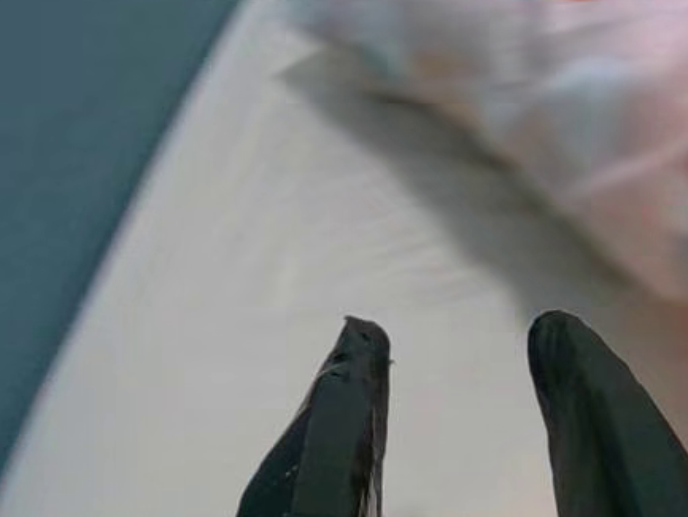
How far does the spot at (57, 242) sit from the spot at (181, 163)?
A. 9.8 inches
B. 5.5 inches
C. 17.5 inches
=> B
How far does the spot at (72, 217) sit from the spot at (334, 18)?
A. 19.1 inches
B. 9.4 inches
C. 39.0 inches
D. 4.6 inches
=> B
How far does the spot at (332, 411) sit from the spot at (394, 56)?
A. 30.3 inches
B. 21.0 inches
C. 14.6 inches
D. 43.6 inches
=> C
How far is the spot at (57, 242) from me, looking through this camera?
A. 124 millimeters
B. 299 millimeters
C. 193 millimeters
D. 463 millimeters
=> D
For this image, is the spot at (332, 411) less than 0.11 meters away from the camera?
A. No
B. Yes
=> B
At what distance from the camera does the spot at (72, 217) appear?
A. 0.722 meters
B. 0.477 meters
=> B
